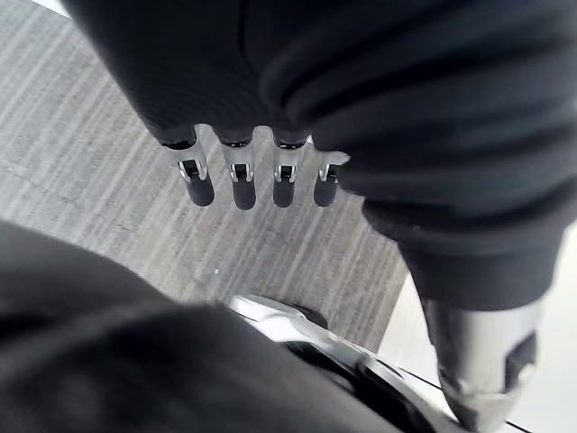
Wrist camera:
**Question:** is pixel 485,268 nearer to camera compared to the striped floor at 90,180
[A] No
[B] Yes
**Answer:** [B]

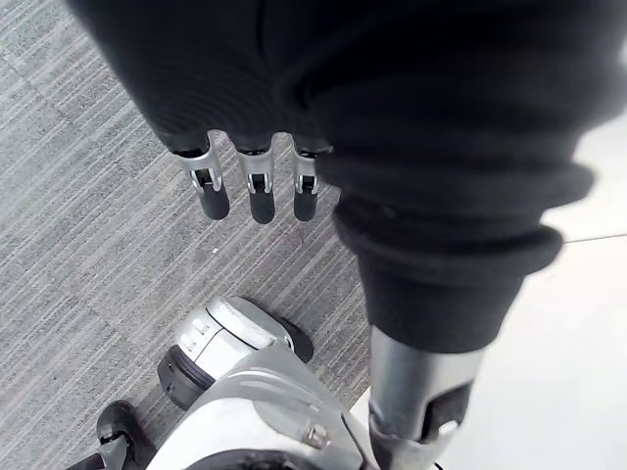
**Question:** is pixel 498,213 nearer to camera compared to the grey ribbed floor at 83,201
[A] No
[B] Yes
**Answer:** [B]

